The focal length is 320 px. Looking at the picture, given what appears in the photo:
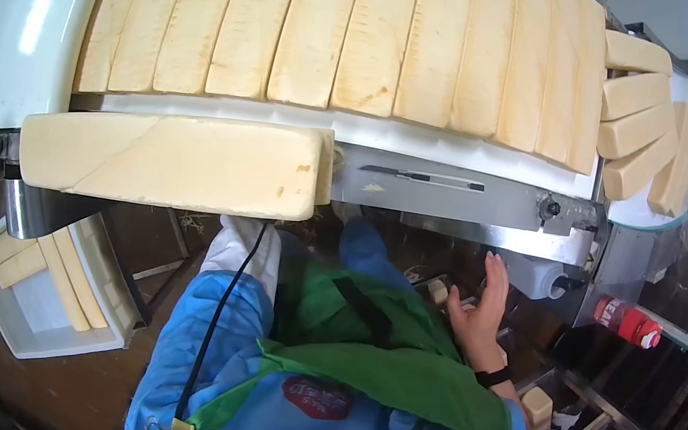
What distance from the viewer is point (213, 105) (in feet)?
1.29

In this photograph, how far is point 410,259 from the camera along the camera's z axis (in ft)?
4.69

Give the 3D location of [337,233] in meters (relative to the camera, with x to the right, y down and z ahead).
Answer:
(-0.028, 0.075, 1.277)

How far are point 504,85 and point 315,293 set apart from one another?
0.47 metres

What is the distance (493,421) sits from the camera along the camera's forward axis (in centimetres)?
20.8

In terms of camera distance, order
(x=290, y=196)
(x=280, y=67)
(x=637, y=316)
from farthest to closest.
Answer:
1. (x=637, y=316)
2. (x=280, y=67)
3. (x=290, y=196)

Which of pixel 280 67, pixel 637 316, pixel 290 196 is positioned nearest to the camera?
pixel 290 196

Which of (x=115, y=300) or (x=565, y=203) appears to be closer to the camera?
(x=565, y=203)

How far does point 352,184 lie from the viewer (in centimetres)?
43.4

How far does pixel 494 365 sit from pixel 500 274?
0.493 ft

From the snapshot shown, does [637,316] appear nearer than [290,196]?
No

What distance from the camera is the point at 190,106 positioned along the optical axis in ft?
1.27

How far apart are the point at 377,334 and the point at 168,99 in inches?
17.14

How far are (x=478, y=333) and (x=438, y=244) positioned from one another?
3.369 feet

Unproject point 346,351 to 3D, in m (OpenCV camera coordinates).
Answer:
(0.000, 0.120, 0.260)

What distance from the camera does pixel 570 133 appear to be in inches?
16.07

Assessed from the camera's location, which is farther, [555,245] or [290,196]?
[555,245]

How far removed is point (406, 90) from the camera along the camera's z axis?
0.37 meters

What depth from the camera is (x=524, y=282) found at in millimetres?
665

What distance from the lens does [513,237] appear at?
571 millimetres

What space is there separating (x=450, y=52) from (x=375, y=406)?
40.7 centimetres

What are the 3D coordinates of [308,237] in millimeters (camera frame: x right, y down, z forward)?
(-147, 94, 1318)

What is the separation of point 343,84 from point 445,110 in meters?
0.14
